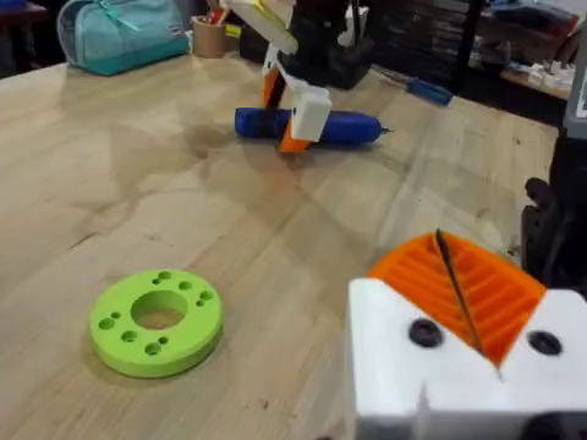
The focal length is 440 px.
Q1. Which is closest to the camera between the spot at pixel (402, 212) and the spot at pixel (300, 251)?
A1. the spot at pixel (300, 251)

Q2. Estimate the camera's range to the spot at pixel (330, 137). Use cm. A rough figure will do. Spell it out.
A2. sixty-one centimetres

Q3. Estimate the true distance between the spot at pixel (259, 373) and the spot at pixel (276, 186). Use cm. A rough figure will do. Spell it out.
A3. twenty-five centimetres

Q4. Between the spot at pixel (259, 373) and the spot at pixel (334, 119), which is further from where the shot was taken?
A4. the spot at pixel (334, 119)

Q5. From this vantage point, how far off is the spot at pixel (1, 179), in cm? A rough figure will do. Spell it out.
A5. forty-six centimetres

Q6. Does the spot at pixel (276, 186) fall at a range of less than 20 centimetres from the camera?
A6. no

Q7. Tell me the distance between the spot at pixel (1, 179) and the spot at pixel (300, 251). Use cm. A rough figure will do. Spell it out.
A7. thirty centimetres

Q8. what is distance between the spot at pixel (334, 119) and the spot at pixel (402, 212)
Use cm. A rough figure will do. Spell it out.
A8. seventeen centimetres

